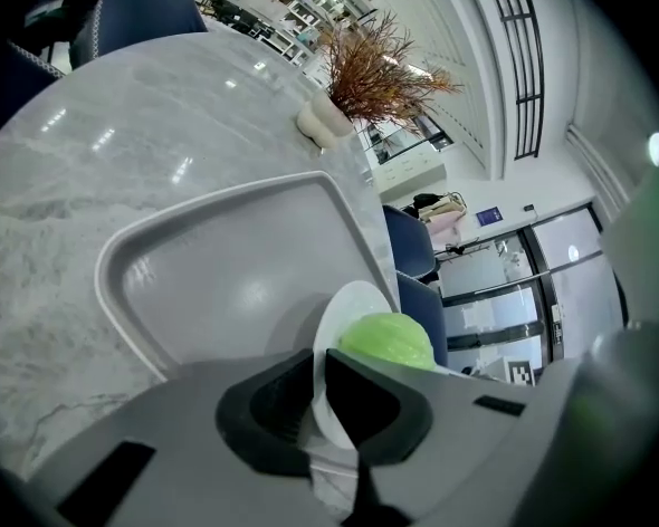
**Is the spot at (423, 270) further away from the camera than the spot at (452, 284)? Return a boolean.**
False

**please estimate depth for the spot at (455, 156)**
Approximately 310.4 cm

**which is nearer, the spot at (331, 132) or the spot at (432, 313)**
The spot at (331, 132)

